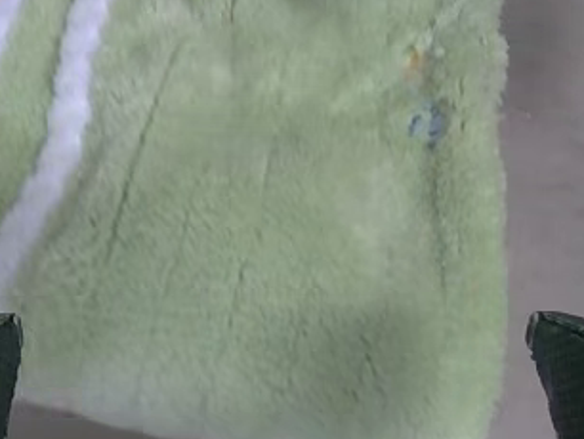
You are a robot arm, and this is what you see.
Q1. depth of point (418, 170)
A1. 6 inches

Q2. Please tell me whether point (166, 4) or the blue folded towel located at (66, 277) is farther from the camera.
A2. I can't see the blue folded towel here.

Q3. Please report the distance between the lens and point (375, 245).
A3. 6 inches

